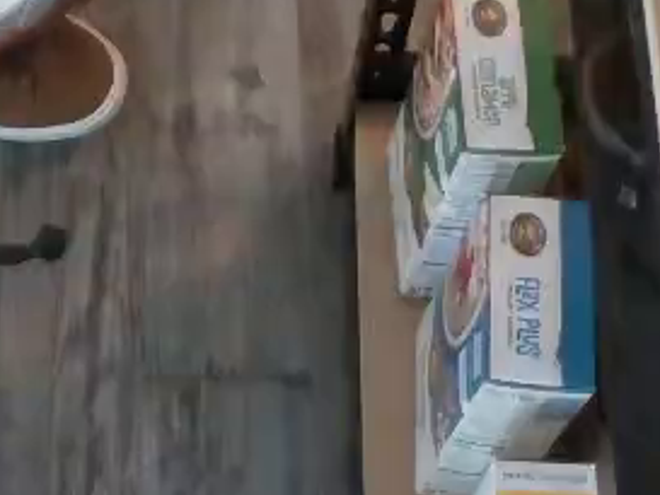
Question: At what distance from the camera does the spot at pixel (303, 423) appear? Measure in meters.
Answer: roughly 1.093 m

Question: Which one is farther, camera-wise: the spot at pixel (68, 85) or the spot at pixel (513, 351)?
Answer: the spot at pixel (68, 85)

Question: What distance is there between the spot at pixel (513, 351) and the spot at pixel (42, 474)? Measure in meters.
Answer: roughly 0.396 m

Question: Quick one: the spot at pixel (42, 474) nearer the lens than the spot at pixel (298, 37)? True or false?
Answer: true

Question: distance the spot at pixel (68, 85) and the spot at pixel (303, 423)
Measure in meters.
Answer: roughly 0.344 m

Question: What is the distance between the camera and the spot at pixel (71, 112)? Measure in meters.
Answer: roughly 1.185 m

